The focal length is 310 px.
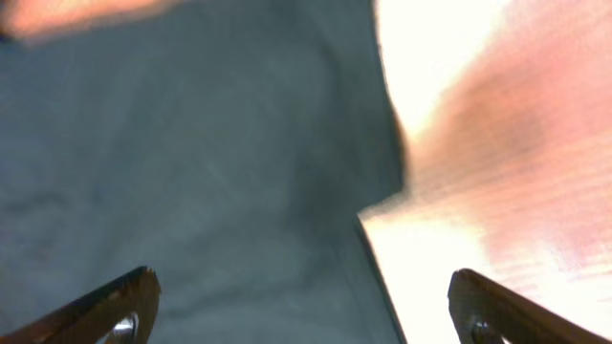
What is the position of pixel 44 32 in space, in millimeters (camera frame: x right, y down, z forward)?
(-208, -111, 247)

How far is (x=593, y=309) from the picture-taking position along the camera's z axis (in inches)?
5.82

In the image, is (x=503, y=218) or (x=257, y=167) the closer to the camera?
(x=503, y=218)

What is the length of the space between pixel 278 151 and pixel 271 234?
2.31 inches

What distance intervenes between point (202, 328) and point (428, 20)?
0.915 ft

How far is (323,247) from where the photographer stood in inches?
7.76

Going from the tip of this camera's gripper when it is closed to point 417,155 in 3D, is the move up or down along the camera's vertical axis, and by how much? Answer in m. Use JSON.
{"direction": "up", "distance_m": 0.043}

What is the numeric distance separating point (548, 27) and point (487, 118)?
0.137 feet

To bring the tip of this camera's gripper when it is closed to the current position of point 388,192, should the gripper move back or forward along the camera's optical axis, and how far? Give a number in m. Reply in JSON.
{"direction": "forward", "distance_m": 0.077}

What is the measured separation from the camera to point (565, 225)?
5.63 inches

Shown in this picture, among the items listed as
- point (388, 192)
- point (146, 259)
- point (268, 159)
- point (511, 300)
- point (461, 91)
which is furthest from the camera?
point (146, 259)

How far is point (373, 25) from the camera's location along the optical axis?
0.499 feet

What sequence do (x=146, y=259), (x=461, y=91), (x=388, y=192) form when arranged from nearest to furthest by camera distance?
(x=461, y=91), (x=388, y=192), (x=146, y=259)

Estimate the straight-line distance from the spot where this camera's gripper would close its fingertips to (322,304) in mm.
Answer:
128

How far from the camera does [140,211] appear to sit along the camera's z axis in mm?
257

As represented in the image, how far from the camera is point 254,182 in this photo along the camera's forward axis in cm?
20.5

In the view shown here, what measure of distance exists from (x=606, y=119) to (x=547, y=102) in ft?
0.073

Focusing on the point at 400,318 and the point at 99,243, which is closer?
the point at 400,318

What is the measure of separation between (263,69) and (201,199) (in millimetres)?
106

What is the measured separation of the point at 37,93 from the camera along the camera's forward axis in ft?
0.881

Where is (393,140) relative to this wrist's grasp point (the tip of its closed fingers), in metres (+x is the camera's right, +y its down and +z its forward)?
(0.048, -0.051, 0.068)

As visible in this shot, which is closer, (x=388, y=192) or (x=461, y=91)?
(x=461, y=91)

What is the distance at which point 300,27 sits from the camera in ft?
0.547

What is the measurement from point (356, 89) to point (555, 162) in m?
0.097

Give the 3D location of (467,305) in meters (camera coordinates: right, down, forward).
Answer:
(0.045, 0.037, 0.085)

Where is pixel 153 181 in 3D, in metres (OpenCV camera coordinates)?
(-0.117, 0.008, 0.241)

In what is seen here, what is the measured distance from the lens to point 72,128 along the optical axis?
0.263m
